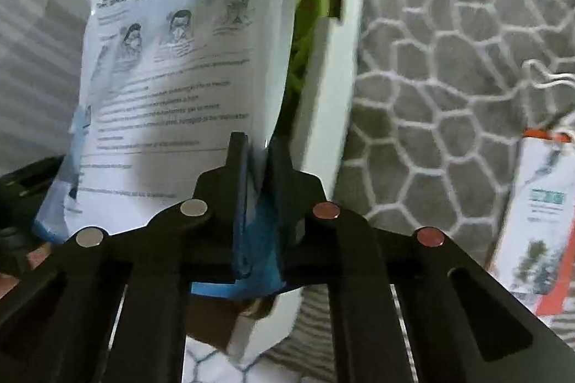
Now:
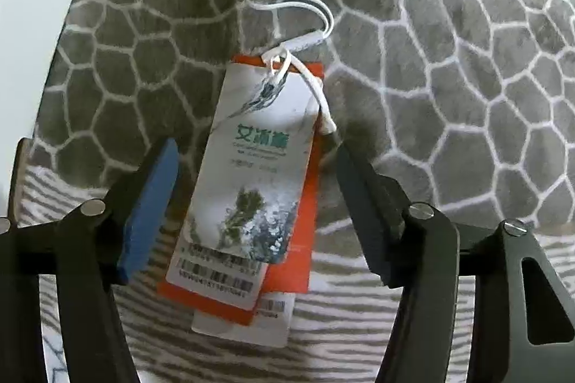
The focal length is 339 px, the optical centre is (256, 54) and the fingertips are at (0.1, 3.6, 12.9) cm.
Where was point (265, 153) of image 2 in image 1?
[549, 210]
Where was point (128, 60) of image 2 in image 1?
[432, 136]
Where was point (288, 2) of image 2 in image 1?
[558, 80]
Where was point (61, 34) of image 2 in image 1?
[351, 109]
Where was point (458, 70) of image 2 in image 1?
out of view
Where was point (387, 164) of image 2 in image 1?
out of view
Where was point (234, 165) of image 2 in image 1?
[529, 222]
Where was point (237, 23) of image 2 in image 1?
[523, 100]
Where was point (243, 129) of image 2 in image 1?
[536, 192]
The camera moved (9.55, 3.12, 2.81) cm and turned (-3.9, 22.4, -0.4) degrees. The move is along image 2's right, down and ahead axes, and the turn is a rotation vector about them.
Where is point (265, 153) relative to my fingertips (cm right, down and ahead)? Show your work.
In image 1: (549, 210)
Lens distortion: too large to triangulate
Depth ≈ 14.4 cm
Right of the camera = (x - centre x) · depth / focal length = (265 - 256) · 14.4 / 339 = 0.4 cm
Down from the camera = (y - centre y) · depth / focal length = (153 - 54) · 14.4 / 339 = 4.2 cm
From the fingertips = (right, down, depth) - fingertips = (0.4, 4.2, 14.4) - (0.1, 3.6, 12.9) = (0.3, 0.6, 1.5) cm
Would closing now pinch that exact spot? maybe
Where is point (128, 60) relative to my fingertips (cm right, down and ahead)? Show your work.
In image 1: (432, 136)
Lens distortion: too large to triangulate
Depth ≈ 17.0 cm
Right of the camera ≈ -6.8 cm
Down from the camera ≈ 0.3 cm
From the fingertips = (right, down, depth) - fingertips = (-6.8, 0.3, 17.0) - (0.1, 3.6, 12.9) = (-6.9, -3.3, 4.1) cm
Would closing now pinch that exact spot? no
